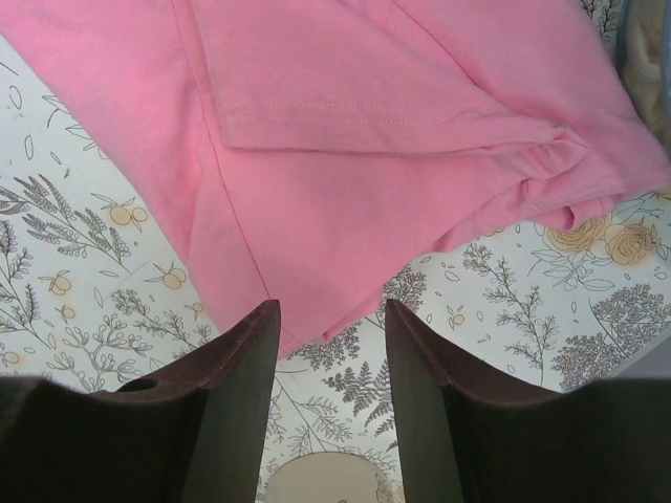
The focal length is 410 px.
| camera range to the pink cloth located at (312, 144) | 20.1cm |
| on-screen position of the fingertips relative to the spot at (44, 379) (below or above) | above |
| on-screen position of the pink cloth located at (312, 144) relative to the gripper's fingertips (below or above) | above |
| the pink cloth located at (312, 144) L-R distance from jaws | left 1.0cm |
